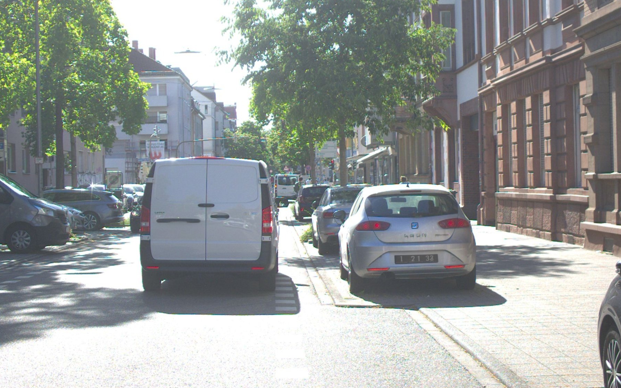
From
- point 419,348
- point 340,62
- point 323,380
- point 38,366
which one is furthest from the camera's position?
point 340,62

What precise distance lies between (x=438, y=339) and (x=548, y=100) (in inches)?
722

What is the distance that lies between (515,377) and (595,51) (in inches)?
651

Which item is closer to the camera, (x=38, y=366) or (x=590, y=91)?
(x=38, y=366)

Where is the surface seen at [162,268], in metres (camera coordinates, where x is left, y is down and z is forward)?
(1.94, 0.97, 15.53)

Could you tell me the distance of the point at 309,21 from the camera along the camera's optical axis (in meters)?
29.4

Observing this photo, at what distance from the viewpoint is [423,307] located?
14.5 metres

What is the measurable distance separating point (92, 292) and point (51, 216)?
36.7 ft

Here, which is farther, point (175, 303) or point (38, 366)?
point (175, 303)

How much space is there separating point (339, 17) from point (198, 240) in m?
14.4

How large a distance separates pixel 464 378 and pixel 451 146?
126ft

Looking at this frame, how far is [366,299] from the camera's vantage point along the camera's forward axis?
606 inches

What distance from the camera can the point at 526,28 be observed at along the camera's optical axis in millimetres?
30747

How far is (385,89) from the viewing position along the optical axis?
2832 cm

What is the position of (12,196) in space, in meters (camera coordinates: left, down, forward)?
(6.81, 0.06, 27.09)

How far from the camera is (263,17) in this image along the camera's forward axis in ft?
98.4

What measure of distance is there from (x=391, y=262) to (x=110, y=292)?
3939mm

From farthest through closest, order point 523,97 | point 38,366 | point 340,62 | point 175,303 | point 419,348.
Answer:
point 523,97 → point 340,62 → point 175,303 → point 419,348 → point 38,366

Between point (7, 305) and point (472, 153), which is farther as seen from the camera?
point (472, 153)

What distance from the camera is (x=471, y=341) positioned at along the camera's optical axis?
442 inches

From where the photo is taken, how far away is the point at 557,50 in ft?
90.1

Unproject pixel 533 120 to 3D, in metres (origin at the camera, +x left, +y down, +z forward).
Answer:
(-5.76, -1.87, 30.70)

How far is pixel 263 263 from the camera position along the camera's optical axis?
51.2 ft
